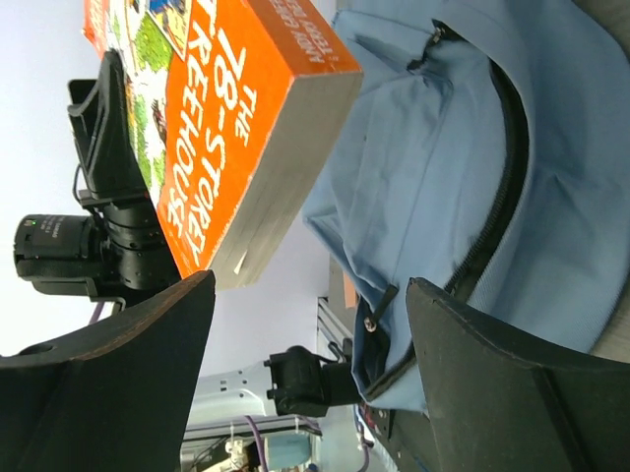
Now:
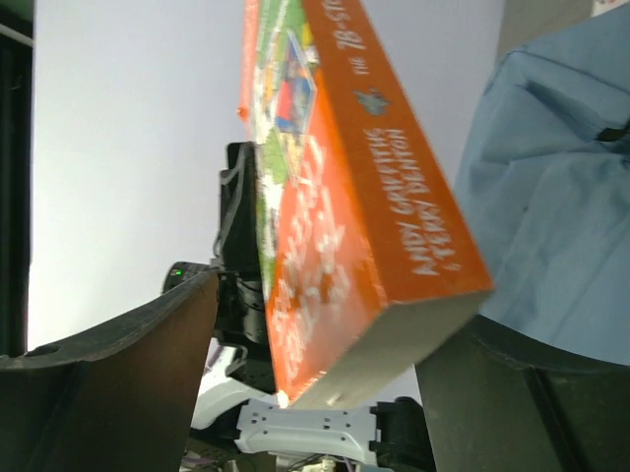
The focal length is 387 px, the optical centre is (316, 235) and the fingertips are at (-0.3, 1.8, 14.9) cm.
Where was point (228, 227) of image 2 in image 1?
[97, 148]
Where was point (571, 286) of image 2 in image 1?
[407, 197]
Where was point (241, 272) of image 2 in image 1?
[115, 201]
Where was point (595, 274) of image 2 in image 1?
[421, 182]
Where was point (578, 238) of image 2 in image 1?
[406, 154]
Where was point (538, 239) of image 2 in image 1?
[379, 162]
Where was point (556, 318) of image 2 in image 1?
[401, 229]
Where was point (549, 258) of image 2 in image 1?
[389, 177]
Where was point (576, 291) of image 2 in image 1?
[411, 200]
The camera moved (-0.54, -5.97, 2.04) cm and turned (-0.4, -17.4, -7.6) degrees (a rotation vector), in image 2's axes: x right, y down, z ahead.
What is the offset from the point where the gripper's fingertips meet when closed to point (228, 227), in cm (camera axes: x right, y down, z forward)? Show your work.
Match in image 1: (97, 148)
Lens distortion: small
Corrected for the turn = (97, 148) rotated by (0.4, 17.4, 7.6) degrees = (244, 137)
Parallax in y = 137 - 227 = -90 px
Pixels from centre = 137 - 235 = -98 px
Depth = (focal length * move down - pixels from centre * move ahead) / parallax = (387 * (-5.97) - (-98) * 2.04) / (-90) = (-2310.39 - (-199.92)) / (-90) = -2110.47 / (-90) = 23.4 cm
Right of the camera = (x - centre x) * depth / focal length = (228 - 316) * 23.4 / 387 = -5.3 cm
Down from the camera = (y - centre y) * depth / focal length = (227 - 235) * 23.4 / 387 = -0.5 cm
Offset = (right, down, depth) - fingertips = (-5.3, -0.5, 23.4) - (-0.3, 1.8, 14.9) = (-5.0, -2.3, 8.5) cm
Between the fingers? no
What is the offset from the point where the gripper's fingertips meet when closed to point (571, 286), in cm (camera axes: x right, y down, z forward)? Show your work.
Match in image 1: (407, 197)
Lens distortion: small
Corrected for the turn = (407, 197) rotated by (0.4, 17.4, 7.6) degrees = (550, 212)
Parallax in y = 212 - 286 = -74 px
Pixels from centre = 212 - 235 = -23 px
Depth = (focal length * move down - pixels from centre * move ahead) / parallax = (387 * (-5.97) - (-23) * 2.04) / (-74) = (-2310.39 - (-46.92)) / (-74) = -2263.47 / (-74) = 30.6 cm
Right of the camera ≈ 20.5 cm
Down from the camera ≈ 4.1 cm
Offset = (right, down, depth) - fingertips = (20.5, 4.1, 30.6) - (-0.3, 1.8, 14.9) = (20.8, 2.3, 15.7) cm
Between the fingers? no
